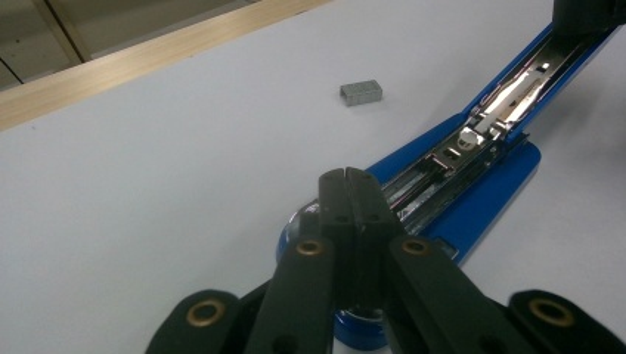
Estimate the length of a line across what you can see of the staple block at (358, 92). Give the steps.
Actual size ≈ 2.5 cm
Edge pixels: (342, 96), (381, 89)
Size in pixels = √((381 − 342)² + (96 − 89)²) = 40 px
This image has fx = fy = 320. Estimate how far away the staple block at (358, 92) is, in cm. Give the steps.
Depth = focal length × actual size ÷ size in pixels = 320 × 2.5 ÷ 40 = 20.0 cm
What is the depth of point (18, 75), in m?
1.001
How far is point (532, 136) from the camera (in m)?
0.180
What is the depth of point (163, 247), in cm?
13.7
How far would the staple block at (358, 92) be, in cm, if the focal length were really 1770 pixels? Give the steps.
Depth = focal length × actual size ÷ size in pixels = 1770 × 2.5 ÷ 40 = 110.6 cm
